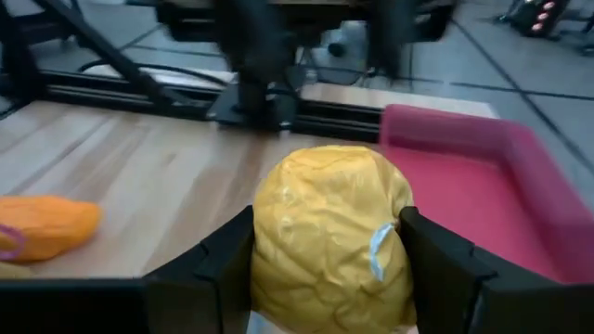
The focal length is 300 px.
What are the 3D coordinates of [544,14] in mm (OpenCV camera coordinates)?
(2936, -1823, 3546)

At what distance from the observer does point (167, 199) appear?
345mm

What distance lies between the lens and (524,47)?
11.425ft

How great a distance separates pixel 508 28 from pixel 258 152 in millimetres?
5018

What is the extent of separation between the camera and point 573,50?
3.461m

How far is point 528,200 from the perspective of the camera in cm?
35.1

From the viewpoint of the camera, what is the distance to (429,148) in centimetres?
43.4

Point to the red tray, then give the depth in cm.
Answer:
(464, 186), 38.9 cm

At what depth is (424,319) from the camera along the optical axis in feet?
0.266

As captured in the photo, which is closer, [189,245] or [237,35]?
[237,35]

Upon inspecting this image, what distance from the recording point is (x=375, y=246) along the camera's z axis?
76 millimetres

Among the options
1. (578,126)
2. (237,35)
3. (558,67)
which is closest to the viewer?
(237,35)

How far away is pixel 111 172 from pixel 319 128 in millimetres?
284

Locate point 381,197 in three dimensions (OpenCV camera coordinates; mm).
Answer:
(24, 8, 85)

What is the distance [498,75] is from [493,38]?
1222 millimetres

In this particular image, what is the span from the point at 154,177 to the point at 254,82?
0.183 metres

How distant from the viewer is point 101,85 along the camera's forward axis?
503 millimetres

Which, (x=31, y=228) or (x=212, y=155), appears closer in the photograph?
(x=31, y=228)
